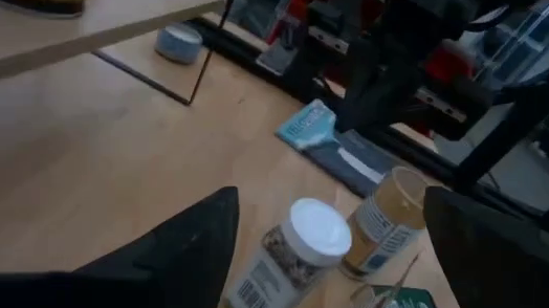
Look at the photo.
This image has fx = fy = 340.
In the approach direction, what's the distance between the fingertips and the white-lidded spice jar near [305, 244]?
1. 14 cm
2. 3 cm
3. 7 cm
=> 3.
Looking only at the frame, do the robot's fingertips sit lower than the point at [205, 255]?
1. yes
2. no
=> 2.
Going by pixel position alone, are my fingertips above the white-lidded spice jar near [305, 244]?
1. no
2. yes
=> 2.
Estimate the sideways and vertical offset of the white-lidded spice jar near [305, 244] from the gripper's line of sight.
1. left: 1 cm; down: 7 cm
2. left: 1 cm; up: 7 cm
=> 1.
